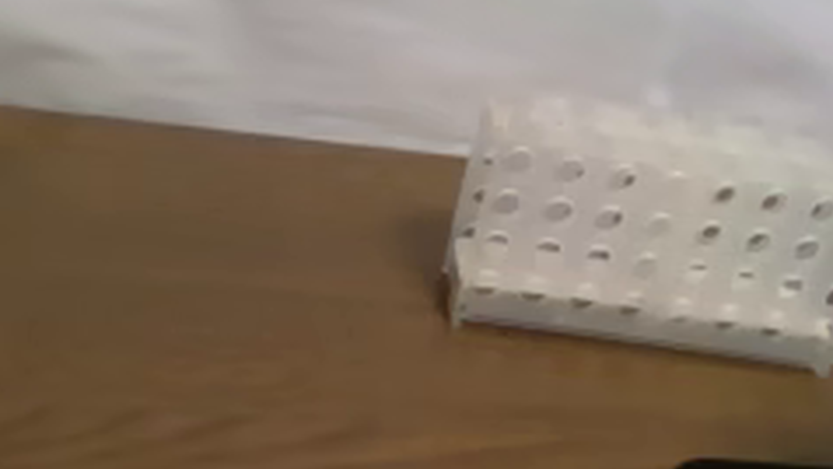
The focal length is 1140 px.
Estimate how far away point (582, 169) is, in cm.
47.5
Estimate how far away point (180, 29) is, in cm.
61.1
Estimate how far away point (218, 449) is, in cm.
40.2
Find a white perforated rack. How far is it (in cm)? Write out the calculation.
Pixel: (652, 229)
Edges: (664, 344), (694, 122)
Span in the image = √((694 − 664)² + (344 − 122)²) = 224 px
Real span ≈ 9.9 cm
Depth = focal length × real span / span in the image = 1140 × 9.9 / 224 = 50.4 cm
